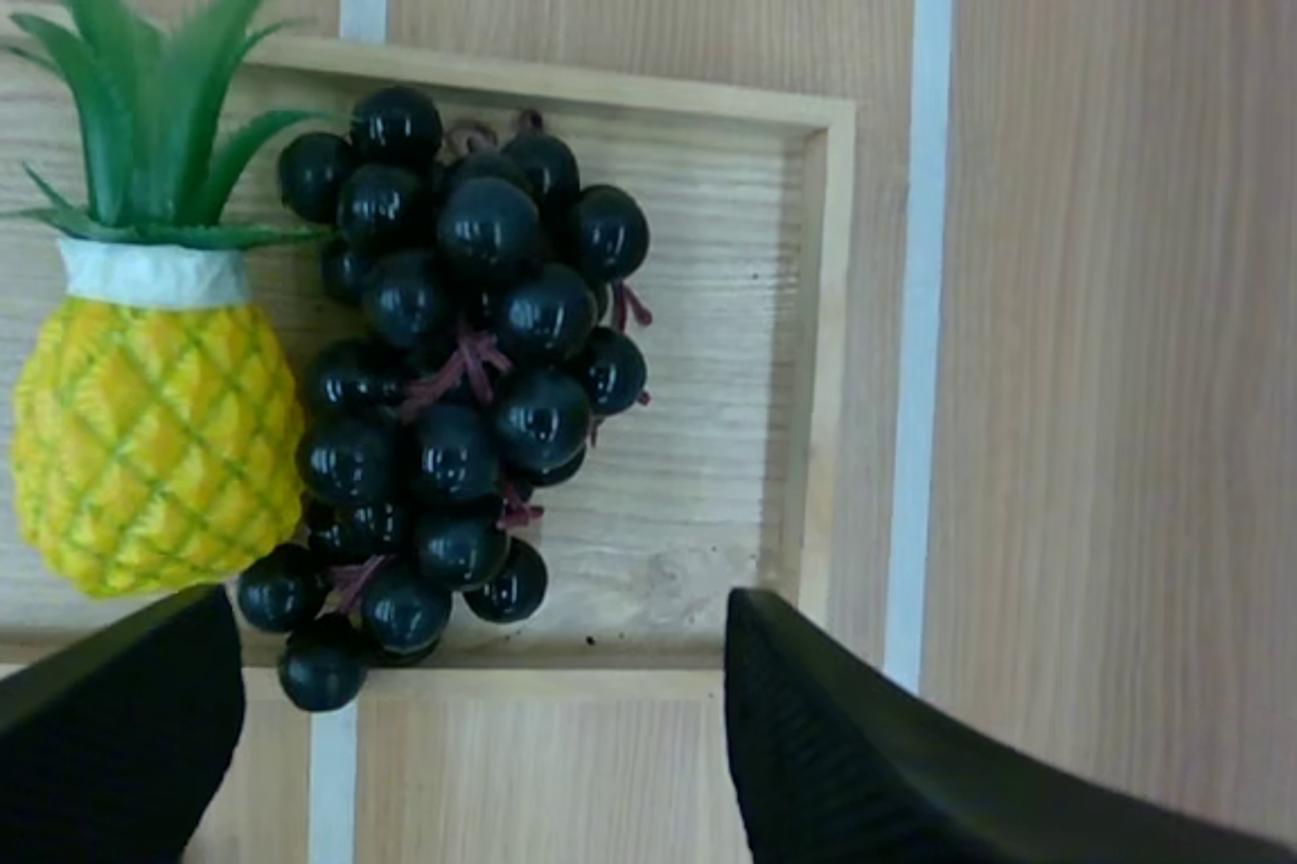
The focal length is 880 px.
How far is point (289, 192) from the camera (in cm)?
20.2
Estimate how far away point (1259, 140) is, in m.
0.277
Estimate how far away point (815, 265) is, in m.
0.234
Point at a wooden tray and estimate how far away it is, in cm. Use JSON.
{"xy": [702, 490], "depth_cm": 24.4}
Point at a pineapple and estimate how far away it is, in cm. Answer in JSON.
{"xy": [156, 409], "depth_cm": 16.7}
